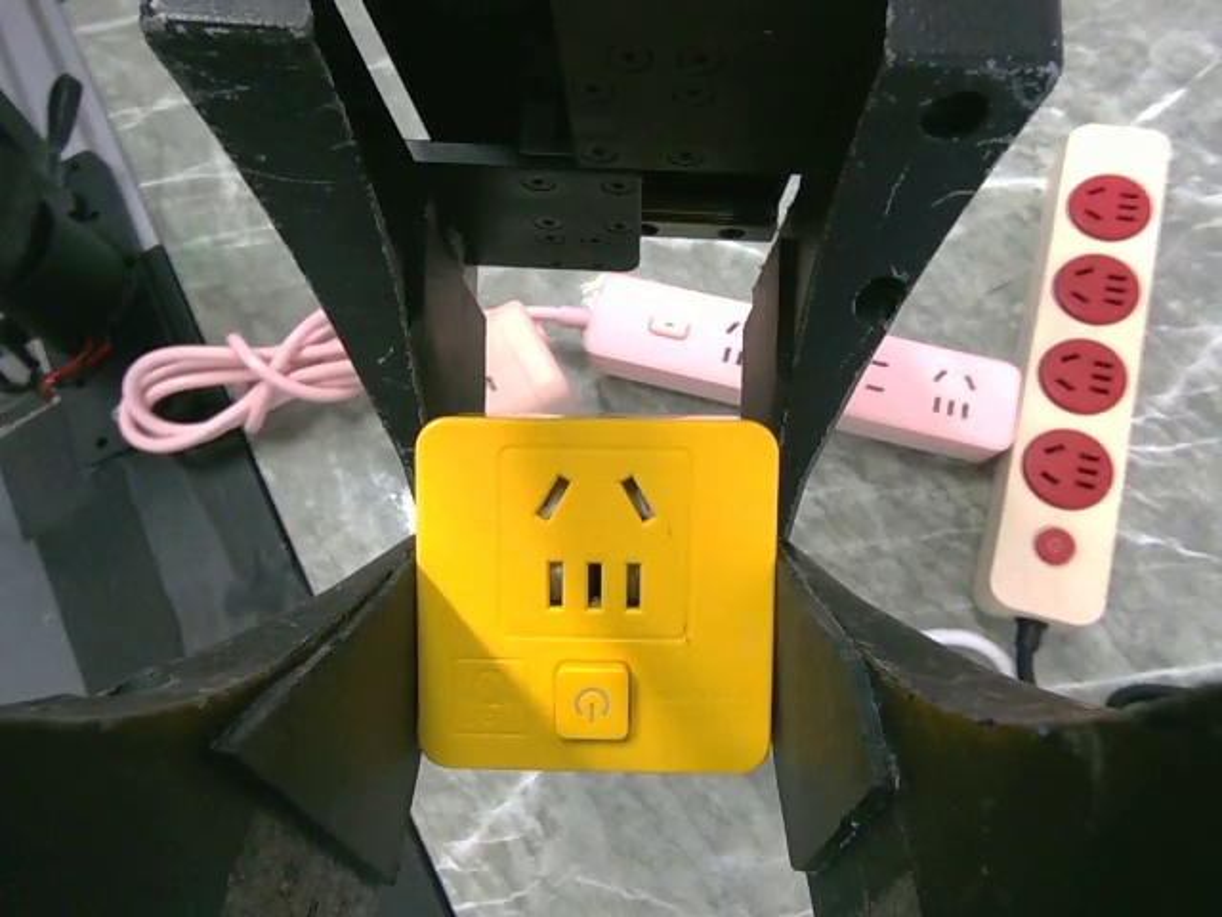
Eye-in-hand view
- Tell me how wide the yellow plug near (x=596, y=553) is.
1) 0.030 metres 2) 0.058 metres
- 2
